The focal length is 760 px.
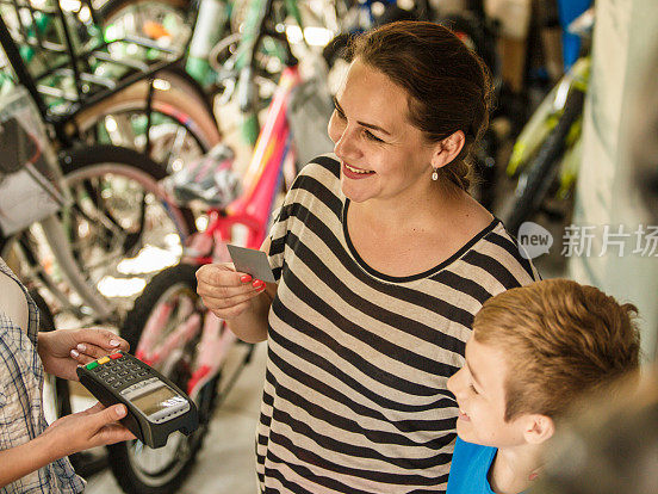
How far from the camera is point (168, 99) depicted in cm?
291

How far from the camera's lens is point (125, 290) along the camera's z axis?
2.87 meters

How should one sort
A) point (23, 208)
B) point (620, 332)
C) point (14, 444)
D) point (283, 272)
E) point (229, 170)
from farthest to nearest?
1. point (229, 170)
2. point (23, 208)
3. point (283, 272)
4. point (14, 444)
5. point (620, 332)

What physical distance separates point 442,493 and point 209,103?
223 centimetres

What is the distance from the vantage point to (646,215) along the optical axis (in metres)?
0.26

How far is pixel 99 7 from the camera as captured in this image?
3.67 metres

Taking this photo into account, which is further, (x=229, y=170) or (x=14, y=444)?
(x=229, y=170)

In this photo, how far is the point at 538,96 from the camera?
4683 millimetres

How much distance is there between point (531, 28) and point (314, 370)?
3.64 m

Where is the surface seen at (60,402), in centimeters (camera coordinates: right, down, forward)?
(-79, 46, 222)

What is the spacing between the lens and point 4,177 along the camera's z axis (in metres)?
2.02

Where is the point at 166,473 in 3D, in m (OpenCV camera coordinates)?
(-0.58, 0.81, 2.73)

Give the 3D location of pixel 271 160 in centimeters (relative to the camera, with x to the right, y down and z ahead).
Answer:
(-21, -32, 278)

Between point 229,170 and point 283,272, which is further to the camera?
point 229,170

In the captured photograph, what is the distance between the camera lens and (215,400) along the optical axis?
2.97 metres

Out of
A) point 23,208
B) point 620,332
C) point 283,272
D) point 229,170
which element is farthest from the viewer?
point 229,170

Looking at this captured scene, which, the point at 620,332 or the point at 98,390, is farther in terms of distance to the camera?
the point at 98,390

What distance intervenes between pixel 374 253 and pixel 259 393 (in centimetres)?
214

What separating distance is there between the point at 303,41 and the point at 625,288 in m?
2.58

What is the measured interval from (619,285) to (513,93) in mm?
2548

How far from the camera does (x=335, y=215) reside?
4.62ft

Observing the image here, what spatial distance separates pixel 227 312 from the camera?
1437 mm

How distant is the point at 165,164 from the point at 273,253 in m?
1.98
